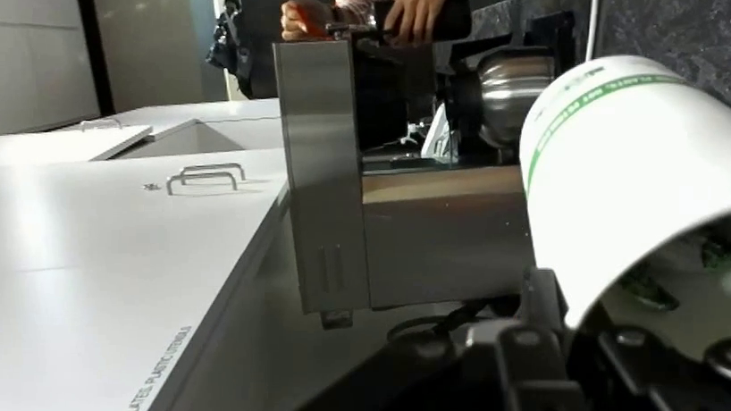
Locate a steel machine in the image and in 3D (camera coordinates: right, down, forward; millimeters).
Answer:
[441,245], at (109, 57, 937)

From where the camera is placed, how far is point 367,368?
116 millimetres

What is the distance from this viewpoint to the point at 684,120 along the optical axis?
158 mm

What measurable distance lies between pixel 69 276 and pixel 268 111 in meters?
1.39

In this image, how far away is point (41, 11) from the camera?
2.37 metres

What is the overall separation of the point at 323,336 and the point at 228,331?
434 mm

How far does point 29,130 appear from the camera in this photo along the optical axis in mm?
2258

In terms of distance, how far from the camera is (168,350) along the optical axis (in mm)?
467

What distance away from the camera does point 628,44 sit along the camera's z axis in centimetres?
72.9

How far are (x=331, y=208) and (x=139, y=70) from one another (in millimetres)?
2054

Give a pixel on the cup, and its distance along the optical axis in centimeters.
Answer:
[680,155], 14.4 centimeters

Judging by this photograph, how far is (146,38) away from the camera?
269.4 centimetres

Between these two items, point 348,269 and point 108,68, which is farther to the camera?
point 108,68

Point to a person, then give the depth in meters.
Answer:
[423, 0], 1.043 meters

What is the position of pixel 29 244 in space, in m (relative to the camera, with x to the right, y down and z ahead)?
(-0.363, 0.044, 0.751)

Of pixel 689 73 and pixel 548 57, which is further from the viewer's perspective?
pixel 548 57

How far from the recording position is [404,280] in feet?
3.12

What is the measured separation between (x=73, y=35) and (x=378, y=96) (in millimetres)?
1994

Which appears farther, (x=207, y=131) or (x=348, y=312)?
(x=207, y=131)

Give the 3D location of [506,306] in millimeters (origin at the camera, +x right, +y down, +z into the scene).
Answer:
(210, 150, 956)
